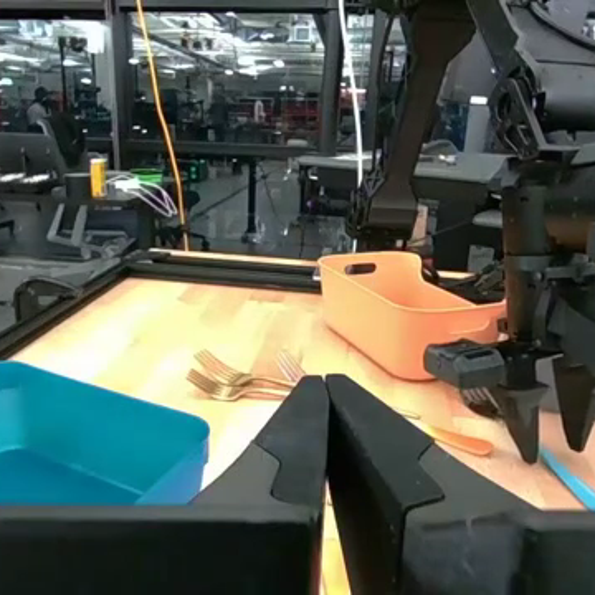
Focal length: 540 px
Prompt: How far apart are the fingertips and the blue container located at (19, 437) in millimeters?
Response: 354 millimetres

Prompt: How far apart are the fingertips and the orange container located at (392, 313) in millimeters?
Response: 408 millimetres

Prompt: How far apart are the fingertips and the fork located at (476, 447) in millimeters?
Response: 355 millimetres

